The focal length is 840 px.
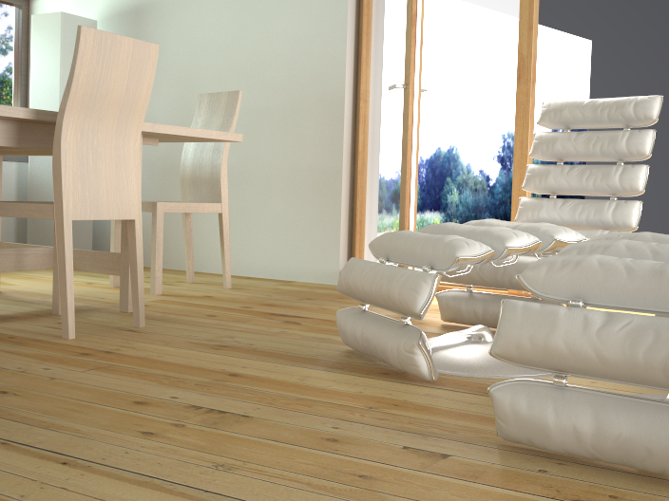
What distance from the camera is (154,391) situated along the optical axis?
212 centimetres

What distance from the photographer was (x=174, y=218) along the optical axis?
527 cm

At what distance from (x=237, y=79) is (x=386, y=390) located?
318 cm

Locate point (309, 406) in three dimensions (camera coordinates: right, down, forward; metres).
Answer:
(-0.06, 0.37, 2.00)

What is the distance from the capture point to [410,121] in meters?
3.79

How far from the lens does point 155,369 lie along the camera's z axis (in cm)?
237

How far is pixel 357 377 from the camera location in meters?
2.34

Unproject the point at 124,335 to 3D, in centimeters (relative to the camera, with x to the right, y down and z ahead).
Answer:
(-71, 29, 290)

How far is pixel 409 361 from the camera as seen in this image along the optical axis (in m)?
2.26

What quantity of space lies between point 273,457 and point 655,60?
3.05 m

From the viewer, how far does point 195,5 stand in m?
5.12

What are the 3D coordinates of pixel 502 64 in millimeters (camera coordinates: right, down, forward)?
(5344, -5949, 26474)

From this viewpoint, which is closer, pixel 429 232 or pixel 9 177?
pixel 429 232

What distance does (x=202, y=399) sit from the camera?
2.04 metres

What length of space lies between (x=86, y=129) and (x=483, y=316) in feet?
5.12

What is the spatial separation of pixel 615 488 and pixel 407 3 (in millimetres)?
2810

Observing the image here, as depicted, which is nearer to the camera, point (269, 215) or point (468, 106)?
point (269, 215)

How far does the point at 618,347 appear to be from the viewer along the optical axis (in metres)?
1.51

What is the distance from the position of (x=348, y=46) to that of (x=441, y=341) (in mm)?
2476

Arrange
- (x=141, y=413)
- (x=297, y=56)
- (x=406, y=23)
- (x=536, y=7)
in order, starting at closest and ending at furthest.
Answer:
(x=141, y=413) → (x=406, y=23) → (x=536, y=7) → (x=297, y=56)

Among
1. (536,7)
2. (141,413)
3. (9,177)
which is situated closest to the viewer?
(141,413)

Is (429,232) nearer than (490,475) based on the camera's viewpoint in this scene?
No

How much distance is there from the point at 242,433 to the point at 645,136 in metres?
2.38
